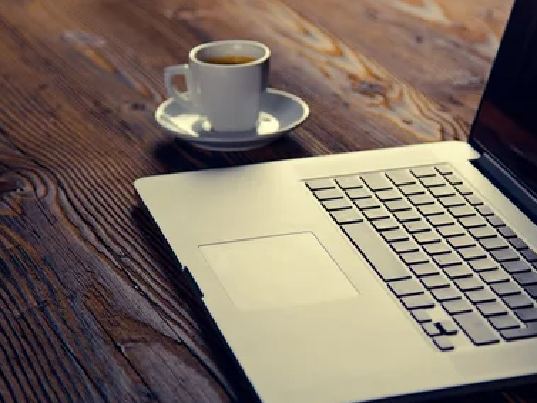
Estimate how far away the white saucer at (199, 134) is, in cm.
113.7
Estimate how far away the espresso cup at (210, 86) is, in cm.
111.8
